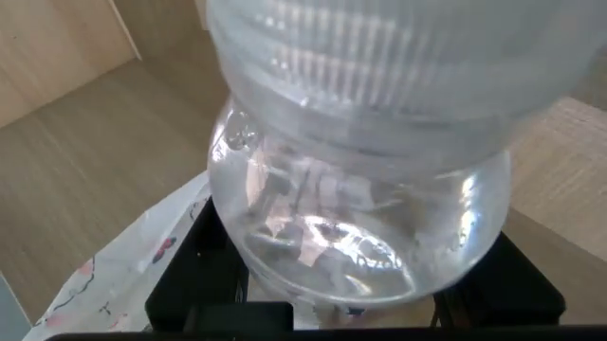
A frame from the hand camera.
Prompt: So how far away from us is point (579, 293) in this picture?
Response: Approximately 11.7 inches.

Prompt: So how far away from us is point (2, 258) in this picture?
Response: Approximately 13.4 inches.

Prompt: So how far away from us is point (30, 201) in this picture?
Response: Approximately 15.1 inches.

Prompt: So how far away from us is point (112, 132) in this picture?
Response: Approximately 17.6 inches.

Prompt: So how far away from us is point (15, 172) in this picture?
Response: Approximately 16.0 inches.

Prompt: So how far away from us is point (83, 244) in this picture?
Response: Approximately 13.8 inches.

